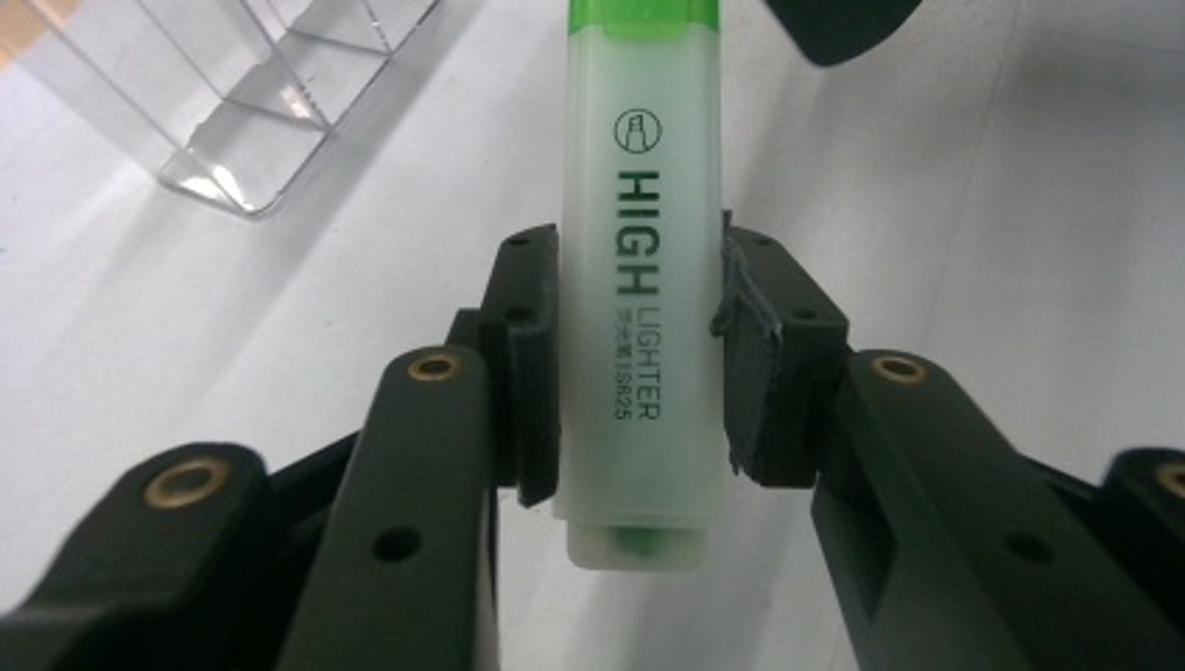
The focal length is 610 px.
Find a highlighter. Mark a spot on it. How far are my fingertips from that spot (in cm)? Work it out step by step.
Where the fingertips would meet: at (619, 309), depth ≈ 10.8 cm
Highlighter: at (638, 227), depth ≈ 8.2 cm
Ahead = object depth − fingertip depth = 8.2 − 10.8 = -2.6 cm
Right of the fingertips ≈ 0.1 cm
Down from the fingertips ≈ -1.0 cm
Distance = √(ahead² + right² + down²) = √((-2.6)² + 0.1² + (-1.0)²) = 2.8 cm
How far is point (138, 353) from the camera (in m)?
0.192
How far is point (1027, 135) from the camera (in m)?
0.184
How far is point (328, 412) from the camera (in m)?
0.174
